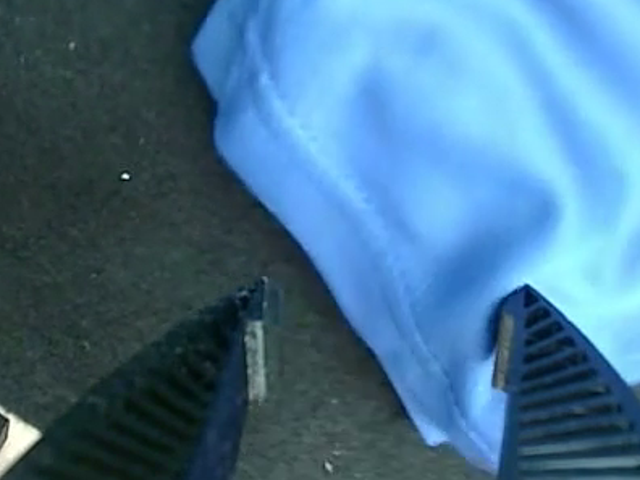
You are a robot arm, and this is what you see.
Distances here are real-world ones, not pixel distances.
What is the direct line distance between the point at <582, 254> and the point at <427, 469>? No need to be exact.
8 cm
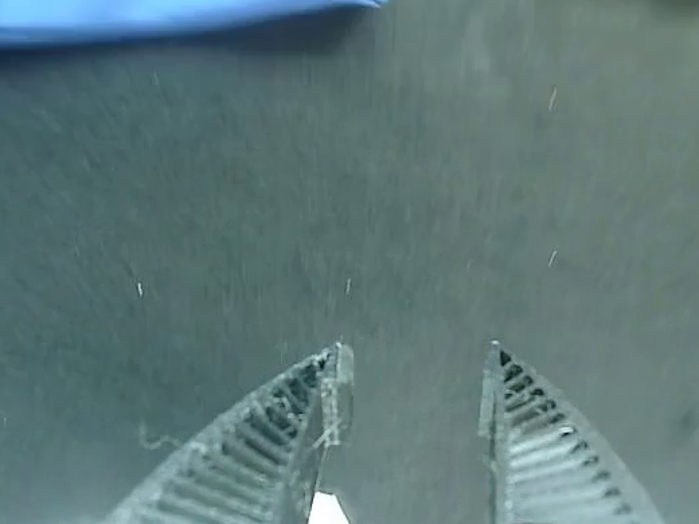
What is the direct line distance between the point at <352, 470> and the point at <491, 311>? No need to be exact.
9 cm
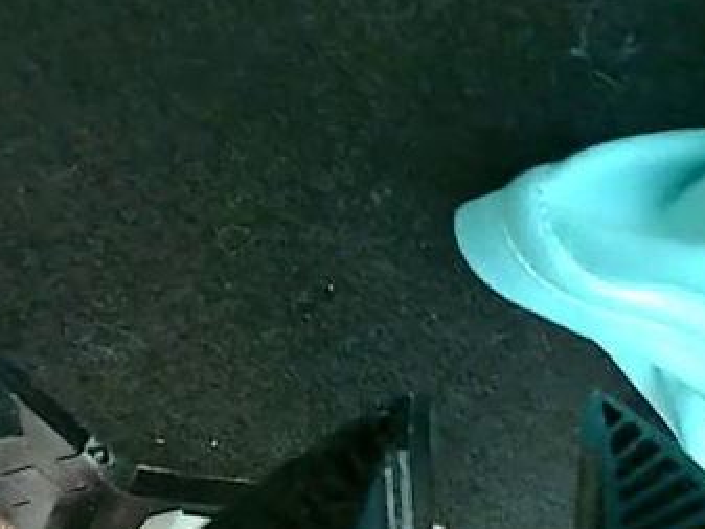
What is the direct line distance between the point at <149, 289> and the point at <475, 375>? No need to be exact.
6 cm
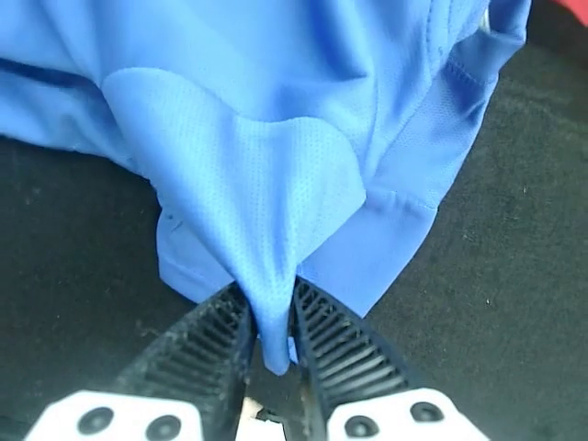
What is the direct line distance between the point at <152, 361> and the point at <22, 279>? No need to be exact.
17 cm
